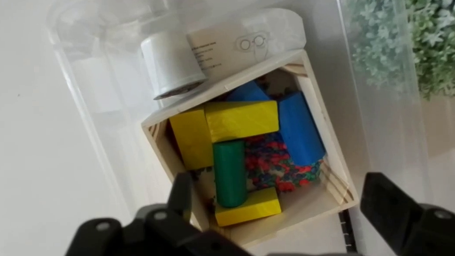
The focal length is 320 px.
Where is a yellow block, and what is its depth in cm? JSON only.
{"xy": [254, 209], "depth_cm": 29.1}
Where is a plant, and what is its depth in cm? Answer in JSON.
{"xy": [448, 43], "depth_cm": 19.4}
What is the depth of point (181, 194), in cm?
13.5
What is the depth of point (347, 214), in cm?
33.1
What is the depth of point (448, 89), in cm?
21.7
